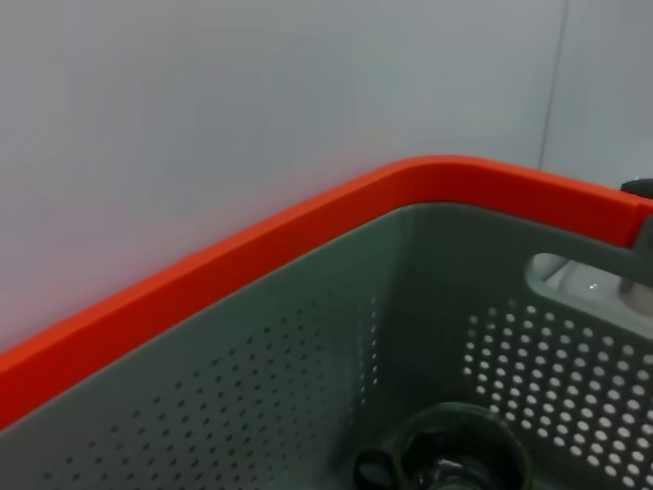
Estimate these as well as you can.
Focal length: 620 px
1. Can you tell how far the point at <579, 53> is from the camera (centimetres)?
45.8 centimetres
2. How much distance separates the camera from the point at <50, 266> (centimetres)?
23.2 centimetres
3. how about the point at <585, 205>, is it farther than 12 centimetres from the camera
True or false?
True
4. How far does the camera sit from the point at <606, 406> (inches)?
13.1 inches
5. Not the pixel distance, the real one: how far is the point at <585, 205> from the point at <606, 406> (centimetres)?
11.4 centimetres
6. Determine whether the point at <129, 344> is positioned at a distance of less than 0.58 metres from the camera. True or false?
True
